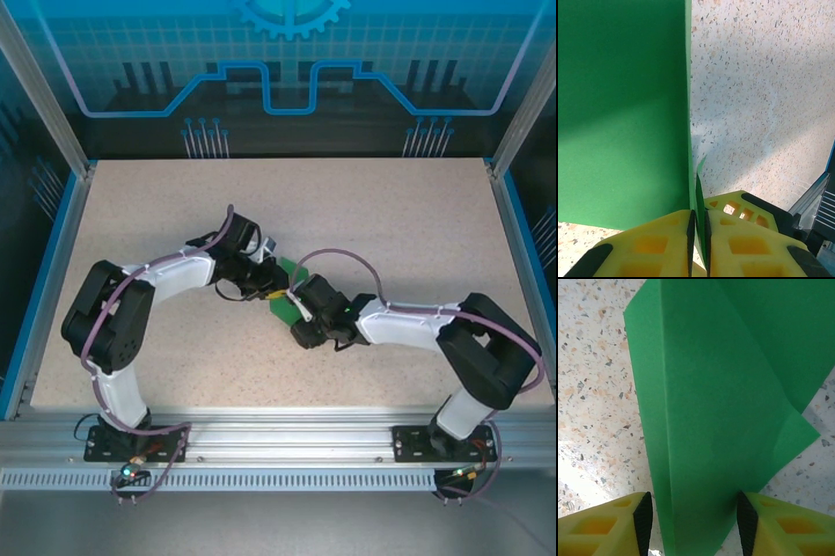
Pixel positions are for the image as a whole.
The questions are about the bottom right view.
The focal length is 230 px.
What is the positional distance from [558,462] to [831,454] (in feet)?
0.428

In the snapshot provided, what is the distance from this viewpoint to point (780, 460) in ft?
0.344

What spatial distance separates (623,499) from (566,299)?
102 mm

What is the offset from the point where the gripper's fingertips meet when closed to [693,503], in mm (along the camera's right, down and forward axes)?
(-1, 1, 3)

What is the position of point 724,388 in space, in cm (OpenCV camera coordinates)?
(1.1, -1.1, 8.8)

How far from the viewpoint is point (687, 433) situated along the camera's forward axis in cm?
8.8

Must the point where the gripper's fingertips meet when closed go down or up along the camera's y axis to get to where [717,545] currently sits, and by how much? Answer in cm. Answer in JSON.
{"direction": "down", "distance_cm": 2.5}

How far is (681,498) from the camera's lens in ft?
0.310

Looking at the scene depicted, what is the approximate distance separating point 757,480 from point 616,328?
0.326ft

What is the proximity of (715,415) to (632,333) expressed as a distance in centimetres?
5.9

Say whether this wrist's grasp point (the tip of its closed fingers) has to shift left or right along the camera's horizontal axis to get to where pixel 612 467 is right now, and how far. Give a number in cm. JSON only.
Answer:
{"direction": "left", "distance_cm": 4.0}

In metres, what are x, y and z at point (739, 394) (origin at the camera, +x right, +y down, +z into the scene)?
(0.017, -0.009, 0.091)

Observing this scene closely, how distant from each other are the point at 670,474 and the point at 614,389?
50 mm

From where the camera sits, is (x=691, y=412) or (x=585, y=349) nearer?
(x=691, y=412)

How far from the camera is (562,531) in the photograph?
2.38 inches

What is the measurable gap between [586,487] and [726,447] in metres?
0.070

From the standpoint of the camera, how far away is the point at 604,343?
0.360 ft

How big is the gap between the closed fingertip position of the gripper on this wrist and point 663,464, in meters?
0.023

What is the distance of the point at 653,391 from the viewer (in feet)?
0.346

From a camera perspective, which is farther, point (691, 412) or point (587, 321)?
point (587, 321)

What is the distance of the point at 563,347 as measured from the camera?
110 millimetres

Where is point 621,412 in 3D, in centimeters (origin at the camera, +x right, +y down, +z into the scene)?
(-3.6, -0.2, 10.8)

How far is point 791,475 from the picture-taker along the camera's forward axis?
0.106m

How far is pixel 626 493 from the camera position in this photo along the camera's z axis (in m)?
0.106
